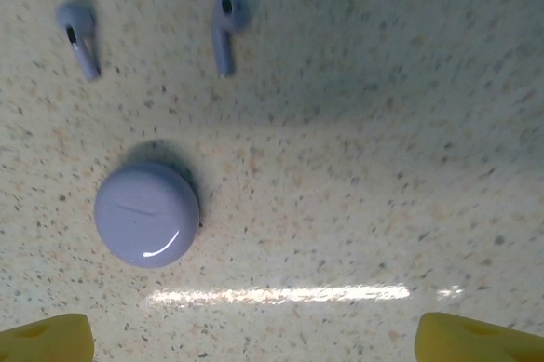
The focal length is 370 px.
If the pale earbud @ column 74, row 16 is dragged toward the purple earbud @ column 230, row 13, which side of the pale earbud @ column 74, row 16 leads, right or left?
right
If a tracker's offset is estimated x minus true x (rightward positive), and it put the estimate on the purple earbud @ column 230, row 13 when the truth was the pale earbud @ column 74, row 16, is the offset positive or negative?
positive
